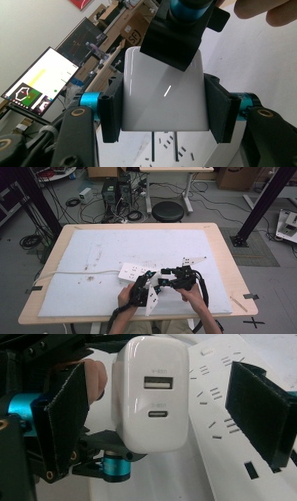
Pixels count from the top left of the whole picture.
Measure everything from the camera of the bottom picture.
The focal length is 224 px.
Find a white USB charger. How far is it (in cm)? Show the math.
Position in the image: (151, 393)
Edges: (150, 336), (150, 452)
Size in the image = 452 - 336 = 116 px
True size: about 4.4 cm
Depth = focal length * true size / size in the image = 224 * 4.4 / 116 = 8.5 cm
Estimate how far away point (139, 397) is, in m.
0.08
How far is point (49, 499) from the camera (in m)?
0.24
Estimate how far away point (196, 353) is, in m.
0.28
